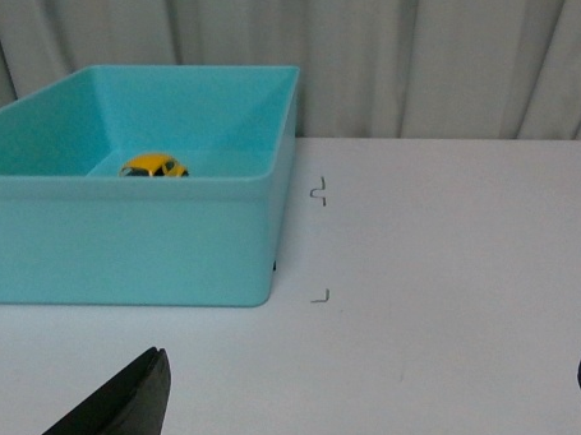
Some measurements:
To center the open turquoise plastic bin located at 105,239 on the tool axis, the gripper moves 15 centimetres left and 10 centimetres down.
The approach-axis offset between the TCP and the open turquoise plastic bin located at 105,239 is 22 centimetres.
